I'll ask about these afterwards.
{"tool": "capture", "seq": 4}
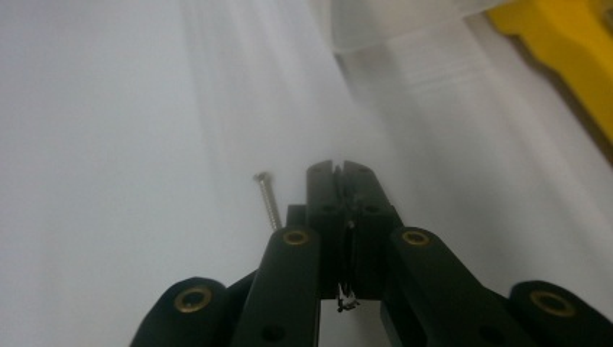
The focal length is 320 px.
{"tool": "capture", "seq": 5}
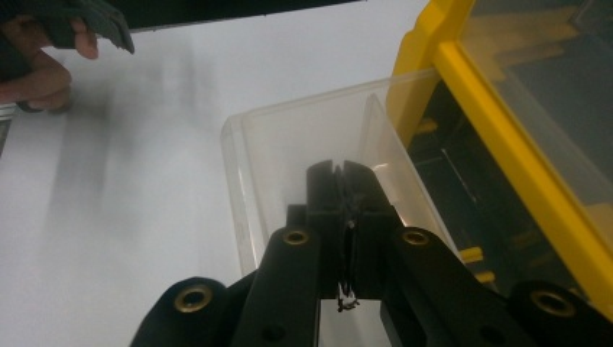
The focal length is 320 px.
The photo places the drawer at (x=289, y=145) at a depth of 17.4 cm.
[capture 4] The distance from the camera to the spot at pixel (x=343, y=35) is 15.4 cm.
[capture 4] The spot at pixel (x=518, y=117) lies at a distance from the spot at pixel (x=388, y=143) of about 5.6 cm.
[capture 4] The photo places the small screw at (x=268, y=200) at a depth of 12.5 cm.
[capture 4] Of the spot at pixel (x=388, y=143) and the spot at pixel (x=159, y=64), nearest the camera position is the spot at pixel (x=388, y=143).
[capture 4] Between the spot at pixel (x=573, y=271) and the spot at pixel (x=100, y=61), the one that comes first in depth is the spot at pixel (x=573, y=271).
